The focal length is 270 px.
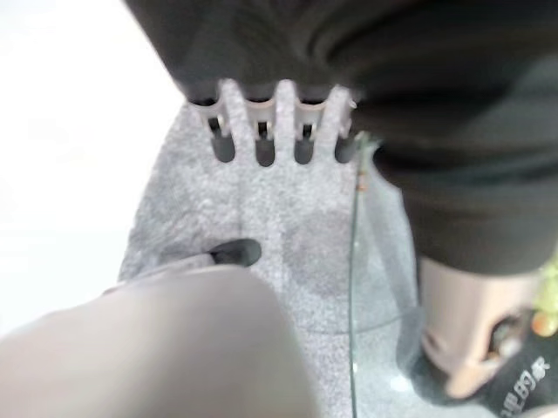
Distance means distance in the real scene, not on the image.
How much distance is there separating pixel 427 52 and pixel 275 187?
0.622 meters

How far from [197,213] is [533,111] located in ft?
2.094

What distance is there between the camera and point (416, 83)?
7.4 centimetres

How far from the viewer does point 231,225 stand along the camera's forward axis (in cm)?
65.5

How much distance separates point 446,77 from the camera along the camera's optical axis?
0.224 feet

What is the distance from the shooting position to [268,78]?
75 millimetres

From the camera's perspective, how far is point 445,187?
101 mm

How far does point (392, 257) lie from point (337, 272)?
0.156m

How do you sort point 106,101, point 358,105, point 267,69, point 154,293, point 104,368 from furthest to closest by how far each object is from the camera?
point 106,101 > point 154,293 > point 104,368 > point 358,105 > point 267,69

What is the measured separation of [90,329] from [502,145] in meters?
0.220

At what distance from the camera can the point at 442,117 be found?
0.076 m

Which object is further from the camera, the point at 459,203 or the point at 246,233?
the point at 246,233

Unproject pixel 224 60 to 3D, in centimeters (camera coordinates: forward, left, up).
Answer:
(9.3, 2.1, 5.6)

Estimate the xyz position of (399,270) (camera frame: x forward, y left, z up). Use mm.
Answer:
(715, -299, -126)

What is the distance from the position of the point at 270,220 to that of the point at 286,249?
0.082 m

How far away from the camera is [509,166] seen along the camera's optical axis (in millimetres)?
91

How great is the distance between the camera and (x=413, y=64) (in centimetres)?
6.9

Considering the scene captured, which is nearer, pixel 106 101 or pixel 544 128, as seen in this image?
pixel 544 128

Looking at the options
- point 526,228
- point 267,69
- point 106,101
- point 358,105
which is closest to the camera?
point 267,69

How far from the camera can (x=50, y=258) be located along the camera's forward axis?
595 mm

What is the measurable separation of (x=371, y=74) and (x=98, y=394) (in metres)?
0.189

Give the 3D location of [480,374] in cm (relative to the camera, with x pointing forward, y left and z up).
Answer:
(22.4, -16.1, -12.7)

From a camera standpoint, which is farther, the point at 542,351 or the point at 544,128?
the point at 542,351
